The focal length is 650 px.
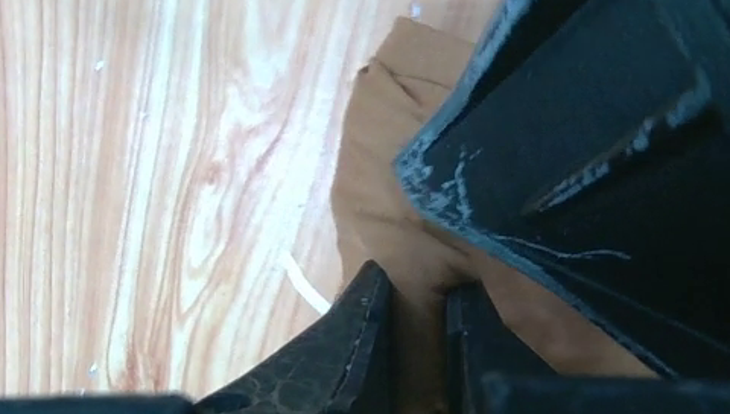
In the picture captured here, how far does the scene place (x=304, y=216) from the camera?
182 millimetres

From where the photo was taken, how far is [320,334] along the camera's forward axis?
0.347ft

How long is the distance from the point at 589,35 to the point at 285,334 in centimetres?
13.7

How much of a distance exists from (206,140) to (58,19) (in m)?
0.050

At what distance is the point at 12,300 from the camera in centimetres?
21.1

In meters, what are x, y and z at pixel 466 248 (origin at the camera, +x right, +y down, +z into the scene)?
(0.021, 0.008, 0.129)

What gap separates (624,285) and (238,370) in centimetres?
13.7

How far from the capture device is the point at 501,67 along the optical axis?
0.093 meters

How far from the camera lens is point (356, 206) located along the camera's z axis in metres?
0.146

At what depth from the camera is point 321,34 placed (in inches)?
6.60

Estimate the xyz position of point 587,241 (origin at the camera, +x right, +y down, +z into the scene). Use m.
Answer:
(0.033, 0.005, 0.094)

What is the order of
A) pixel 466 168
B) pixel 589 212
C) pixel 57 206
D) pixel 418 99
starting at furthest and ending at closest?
1. pixel 57 206
2. pixel 418 99
3. pixel 466 168
4. pixel 589 212

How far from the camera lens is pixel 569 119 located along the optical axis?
0.087 m

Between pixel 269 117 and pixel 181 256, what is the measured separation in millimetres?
49

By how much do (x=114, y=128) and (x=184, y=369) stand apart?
0.073 meters

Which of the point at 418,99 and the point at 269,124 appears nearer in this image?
the point at 418,99

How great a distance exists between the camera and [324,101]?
0.565ft

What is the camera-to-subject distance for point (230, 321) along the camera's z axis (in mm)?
196

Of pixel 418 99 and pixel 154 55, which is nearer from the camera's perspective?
pixel 418 99

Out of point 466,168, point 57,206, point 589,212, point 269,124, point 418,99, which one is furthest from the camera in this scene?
point 57,206

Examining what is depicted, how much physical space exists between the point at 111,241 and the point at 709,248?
16.7 cm

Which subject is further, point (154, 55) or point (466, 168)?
point (154, 55)

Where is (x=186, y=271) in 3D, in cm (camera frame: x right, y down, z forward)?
(-5.0, 1.8, 19.5)
